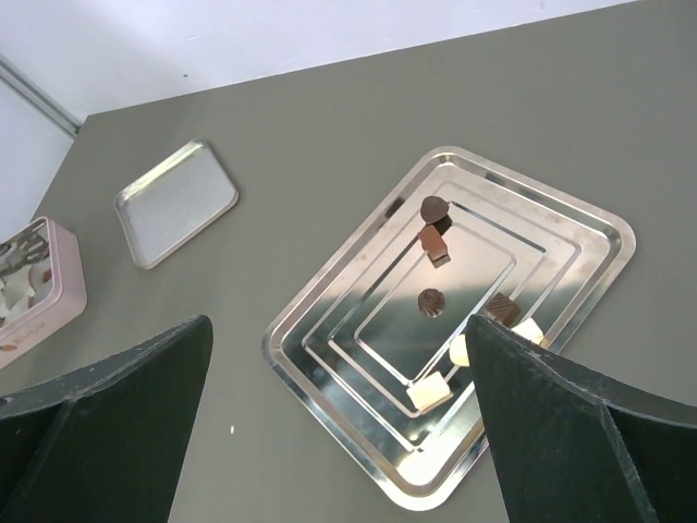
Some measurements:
Input: Would nudging the brown block at (x=433, y=242) a little to the left in the camera's view make the gap between the brown block at (x=433, y=242) and the gripper smaller or larger?
Options: smaller | larger
Output: smaller
Input: Someone sees this photo directly on a screen. Which half, left or right, should they look at to find the dark block at (x=502, y=309)?
Options: right | left
Output: right
Input: Hit the dark block at (x=502, y=309) sideways toward the farthest side edge of the frame. Which way is that, right or left?
Options: right | left
Output: left
